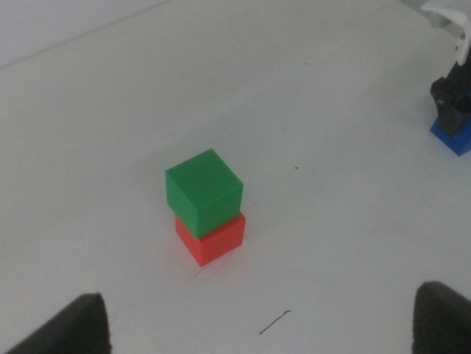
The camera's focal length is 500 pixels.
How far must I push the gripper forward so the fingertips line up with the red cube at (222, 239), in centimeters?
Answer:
34.4 centimeters
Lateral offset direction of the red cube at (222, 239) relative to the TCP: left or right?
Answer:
Left
